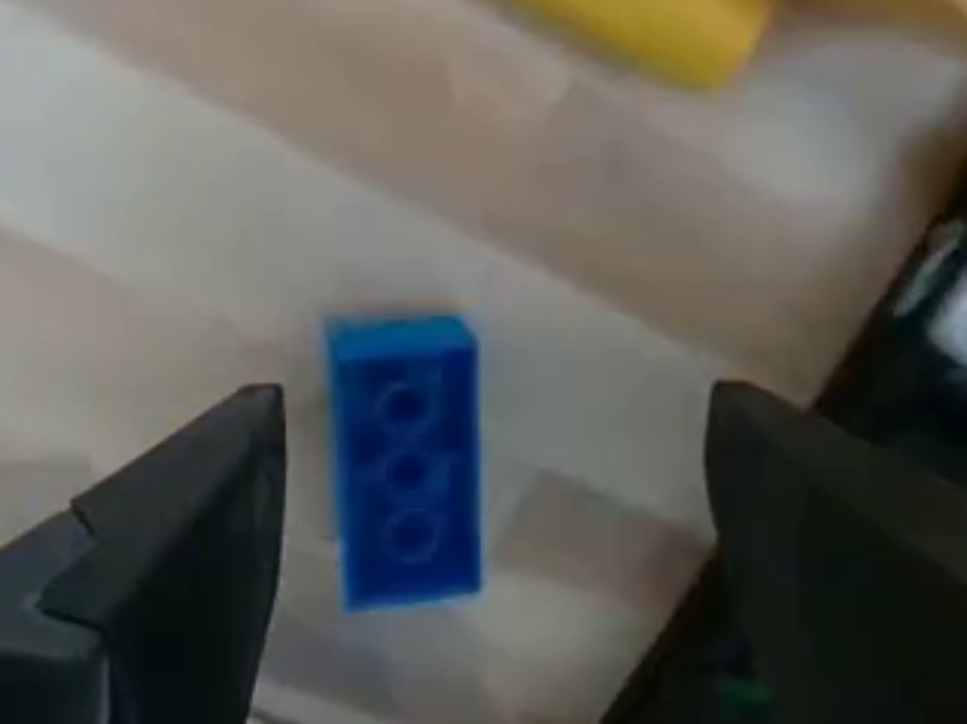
- longest dimension the blue block
- 0.069 m or so.
- open gripper how much for the blue block?
- 0.033 m wide.
